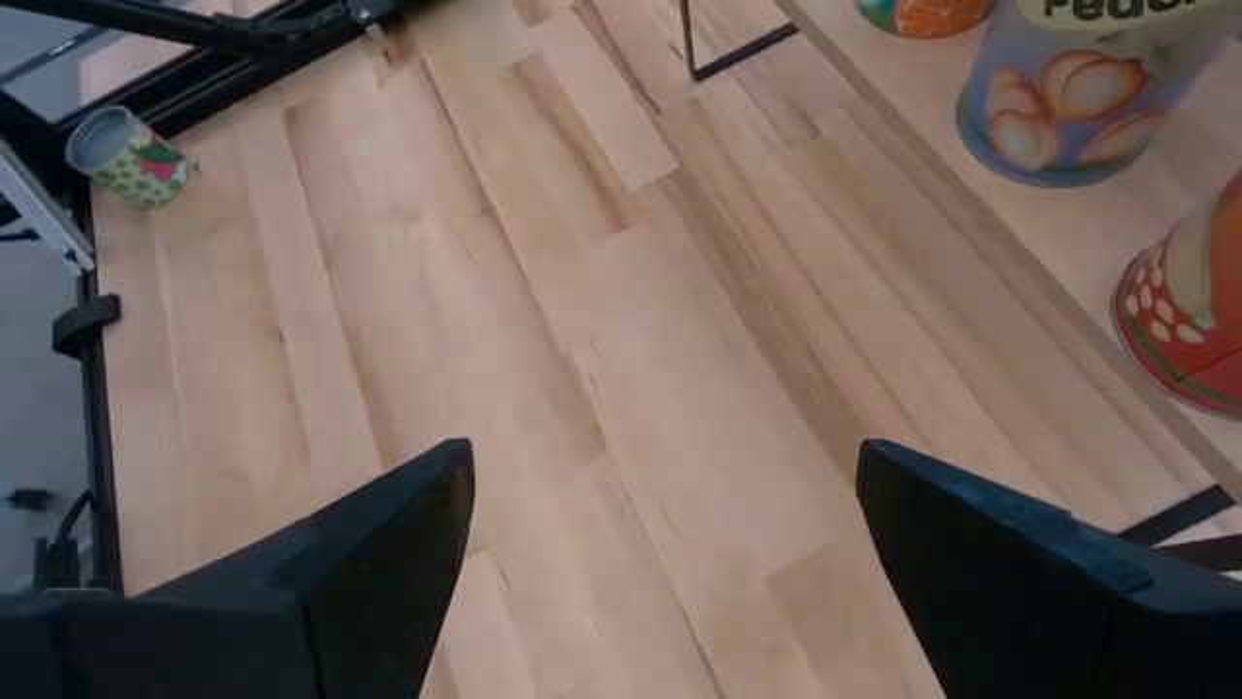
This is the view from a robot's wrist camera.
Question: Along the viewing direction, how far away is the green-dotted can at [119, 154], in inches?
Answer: Roughly 20.0 in

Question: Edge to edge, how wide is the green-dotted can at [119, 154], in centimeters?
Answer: Roughly 5.6 cm

